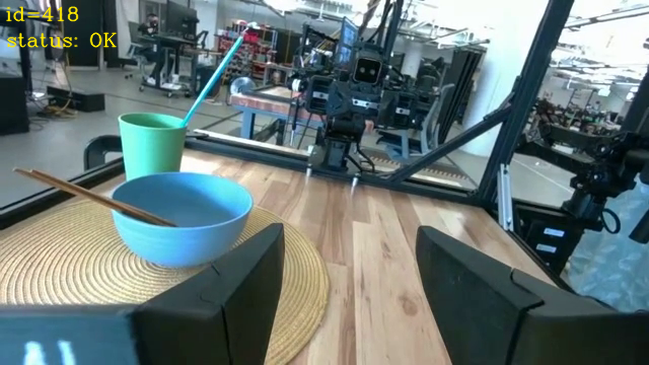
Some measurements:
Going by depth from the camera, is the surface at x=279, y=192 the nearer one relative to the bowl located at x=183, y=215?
no
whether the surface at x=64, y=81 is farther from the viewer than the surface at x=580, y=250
yes
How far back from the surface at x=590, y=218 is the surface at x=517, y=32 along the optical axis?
about 3.43 m
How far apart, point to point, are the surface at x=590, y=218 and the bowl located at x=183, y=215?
about 0.92 m
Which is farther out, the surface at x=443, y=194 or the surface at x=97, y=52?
the surface at x=97, y=52
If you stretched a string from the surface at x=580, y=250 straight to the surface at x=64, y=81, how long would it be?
about 5.95 m
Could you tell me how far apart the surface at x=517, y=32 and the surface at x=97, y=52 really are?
about 5.60 m
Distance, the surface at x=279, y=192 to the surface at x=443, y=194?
about 0.42 m
